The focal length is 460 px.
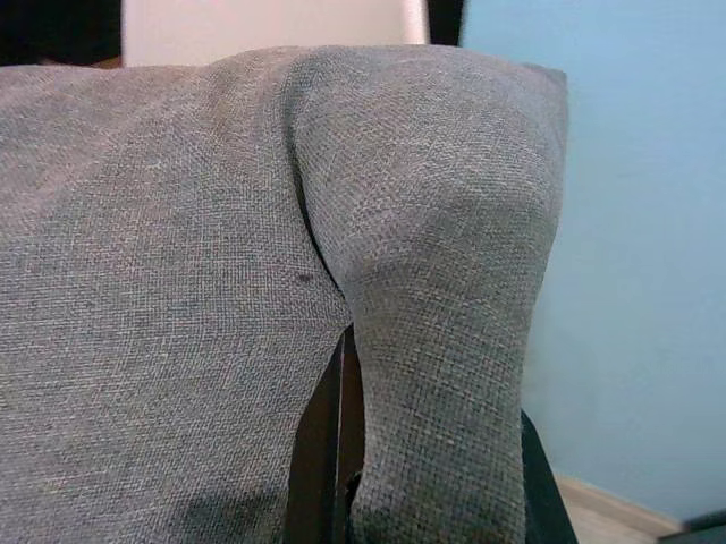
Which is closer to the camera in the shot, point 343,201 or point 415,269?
point 415,269

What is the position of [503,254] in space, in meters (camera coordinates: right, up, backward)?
(0.023, 0.002, -0.076)

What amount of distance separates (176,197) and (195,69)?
0.213 ft

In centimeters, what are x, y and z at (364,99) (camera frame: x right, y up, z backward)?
(0.0, 4.0, -10.7)

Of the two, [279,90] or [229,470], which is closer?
[229,470]

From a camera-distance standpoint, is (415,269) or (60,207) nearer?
(415,269)

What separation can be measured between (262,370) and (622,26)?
0.260 metres

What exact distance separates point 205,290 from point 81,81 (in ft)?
0.338

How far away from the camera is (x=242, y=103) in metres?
0.129

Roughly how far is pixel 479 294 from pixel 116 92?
0.137m

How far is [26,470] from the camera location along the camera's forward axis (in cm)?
9.0

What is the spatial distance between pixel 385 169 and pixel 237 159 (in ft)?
0.154

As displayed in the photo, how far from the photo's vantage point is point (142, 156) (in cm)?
11.9

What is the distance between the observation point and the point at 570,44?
10.07 inches

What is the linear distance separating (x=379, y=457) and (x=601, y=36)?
27.0cm

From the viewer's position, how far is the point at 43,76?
157mm

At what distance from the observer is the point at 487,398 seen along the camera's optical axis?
64mm

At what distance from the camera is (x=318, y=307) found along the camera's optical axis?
0.347 ft

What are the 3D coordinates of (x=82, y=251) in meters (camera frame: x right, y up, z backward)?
(-0.065, 0.004, -0.106)

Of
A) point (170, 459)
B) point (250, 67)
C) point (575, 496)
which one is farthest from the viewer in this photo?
point (575, 496)

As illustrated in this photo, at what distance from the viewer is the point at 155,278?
104 mm

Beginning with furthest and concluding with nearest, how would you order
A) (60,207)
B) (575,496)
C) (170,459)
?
(575,496) > (60,207) > (170,459)

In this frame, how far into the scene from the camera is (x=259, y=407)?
96 mm
